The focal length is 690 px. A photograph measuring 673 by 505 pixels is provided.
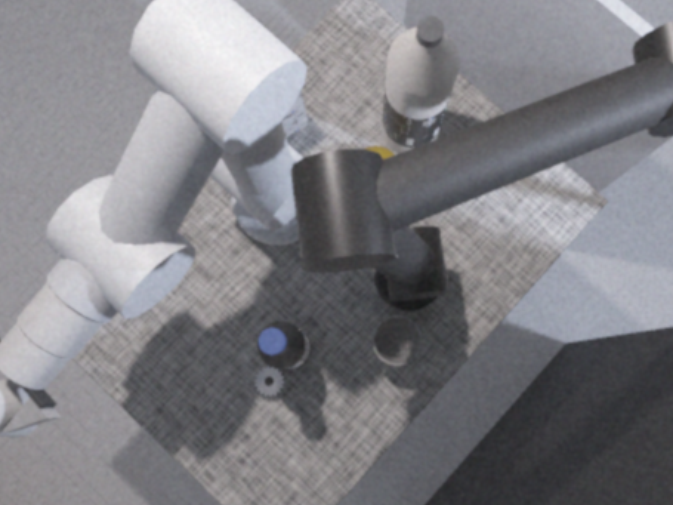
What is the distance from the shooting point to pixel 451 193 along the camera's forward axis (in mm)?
568

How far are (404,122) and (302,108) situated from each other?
0.535 ft

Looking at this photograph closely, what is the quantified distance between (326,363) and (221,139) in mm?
510

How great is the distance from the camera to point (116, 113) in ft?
6.807

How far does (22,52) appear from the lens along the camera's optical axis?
2117 mm

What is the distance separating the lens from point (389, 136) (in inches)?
40.29

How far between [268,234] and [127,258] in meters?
0.358

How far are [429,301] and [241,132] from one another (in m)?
0.482

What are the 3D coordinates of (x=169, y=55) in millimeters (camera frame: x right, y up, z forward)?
(-133, 157, 563)

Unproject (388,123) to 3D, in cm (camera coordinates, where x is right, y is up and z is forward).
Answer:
(7.4, 18.2, 98.4)

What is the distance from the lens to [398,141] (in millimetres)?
1012

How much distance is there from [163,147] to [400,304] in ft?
1.570

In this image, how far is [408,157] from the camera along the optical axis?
56.6 cm

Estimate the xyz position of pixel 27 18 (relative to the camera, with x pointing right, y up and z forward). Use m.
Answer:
(-0.926, 0.700, 2.136)

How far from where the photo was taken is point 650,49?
63.1cm

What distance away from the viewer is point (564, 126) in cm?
58.3

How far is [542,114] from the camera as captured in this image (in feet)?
1.920
